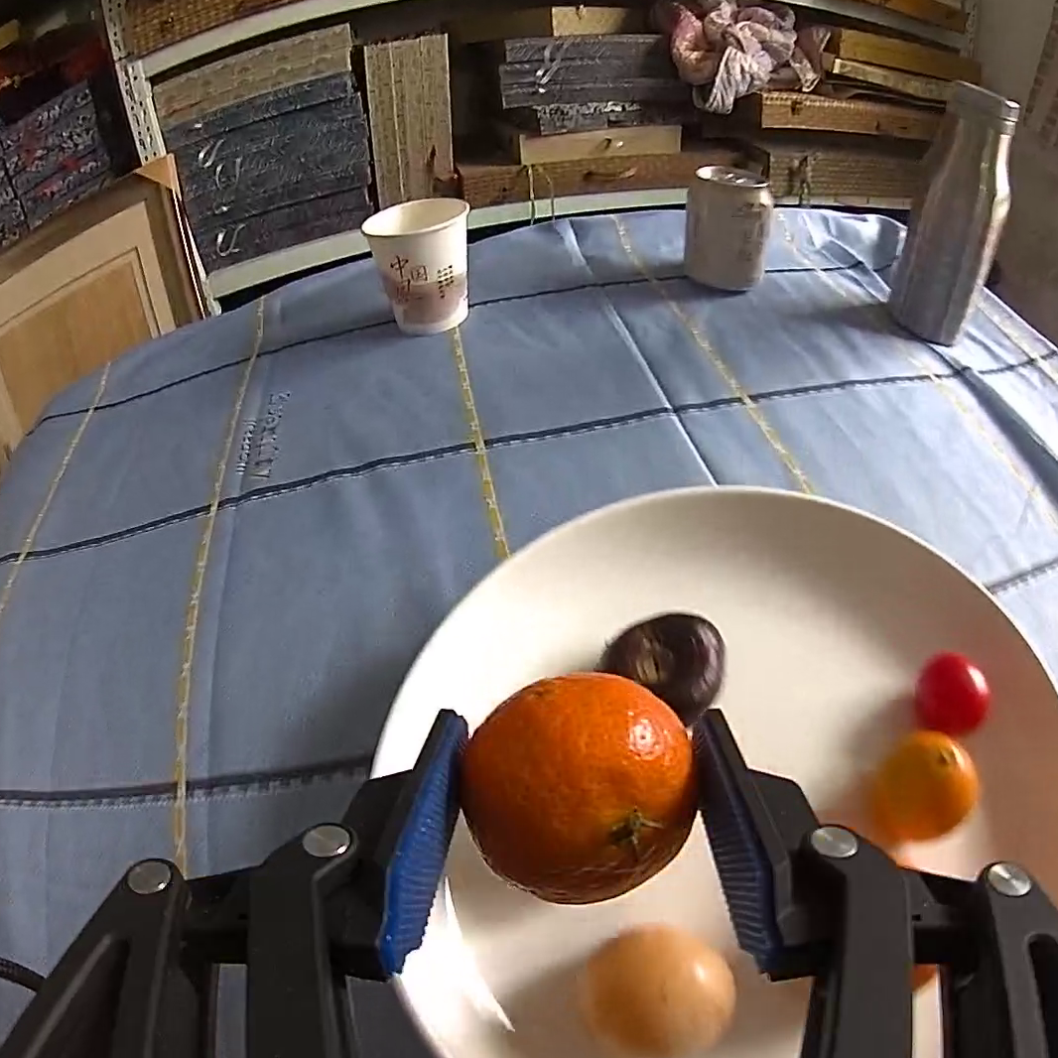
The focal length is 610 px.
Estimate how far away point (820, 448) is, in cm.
31.9
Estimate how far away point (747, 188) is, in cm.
36.1
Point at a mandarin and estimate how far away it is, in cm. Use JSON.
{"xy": [580, 788], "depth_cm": 9.7}
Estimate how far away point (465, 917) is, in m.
0.171
